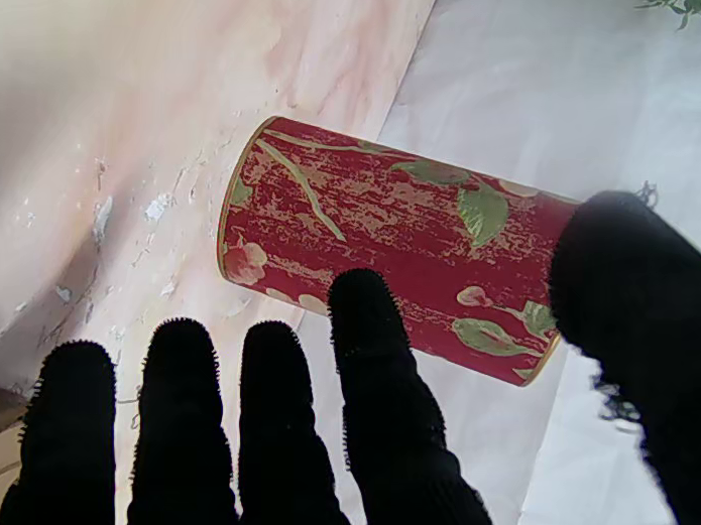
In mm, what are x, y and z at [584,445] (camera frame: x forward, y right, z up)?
(470, 186, -149)

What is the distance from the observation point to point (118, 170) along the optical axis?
0.187 meters

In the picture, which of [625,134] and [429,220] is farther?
[625,134]

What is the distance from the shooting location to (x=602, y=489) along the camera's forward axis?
17.82 inches

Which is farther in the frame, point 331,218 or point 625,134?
point 625,134

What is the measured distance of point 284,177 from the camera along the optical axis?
0.911 feet

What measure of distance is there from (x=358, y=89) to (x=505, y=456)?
1.068 feet

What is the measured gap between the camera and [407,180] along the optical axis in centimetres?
27.5

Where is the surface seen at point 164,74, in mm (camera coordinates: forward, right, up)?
(199, -69, 70)

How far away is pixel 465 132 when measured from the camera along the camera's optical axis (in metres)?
0.654

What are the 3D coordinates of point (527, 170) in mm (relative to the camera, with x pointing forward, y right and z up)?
(620, 182, 96)

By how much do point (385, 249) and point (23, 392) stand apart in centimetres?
16.4

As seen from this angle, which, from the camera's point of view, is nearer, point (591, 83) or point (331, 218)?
point (331, 218)

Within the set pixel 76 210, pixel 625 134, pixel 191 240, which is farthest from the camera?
pixel 625 134

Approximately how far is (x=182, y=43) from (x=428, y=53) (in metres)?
0.565

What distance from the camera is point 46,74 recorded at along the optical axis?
0.140m

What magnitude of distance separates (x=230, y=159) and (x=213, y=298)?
0.088 m

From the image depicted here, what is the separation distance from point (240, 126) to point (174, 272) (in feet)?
0.264

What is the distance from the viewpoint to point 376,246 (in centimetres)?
26.5

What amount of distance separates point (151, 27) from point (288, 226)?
11.5 centimetres

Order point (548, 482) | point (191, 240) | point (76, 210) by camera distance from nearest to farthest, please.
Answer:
point (76, 210), point (191, 240), point (548, 482)

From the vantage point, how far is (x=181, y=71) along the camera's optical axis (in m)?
0.209

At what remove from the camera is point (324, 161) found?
280 millimetres
